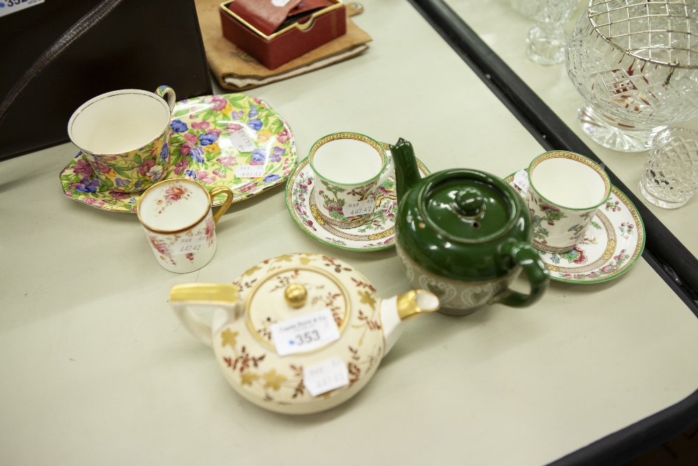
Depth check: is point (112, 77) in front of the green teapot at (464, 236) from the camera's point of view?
No
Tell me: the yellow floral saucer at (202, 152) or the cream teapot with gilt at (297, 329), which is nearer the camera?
The cream teapot with gilt
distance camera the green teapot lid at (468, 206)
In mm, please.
554 millimetres
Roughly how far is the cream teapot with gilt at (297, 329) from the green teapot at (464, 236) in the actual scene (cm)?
13.2 centimetres
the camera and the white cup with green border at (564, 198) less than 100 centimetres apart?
Yes
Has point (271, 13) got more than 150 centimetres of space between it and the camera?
No
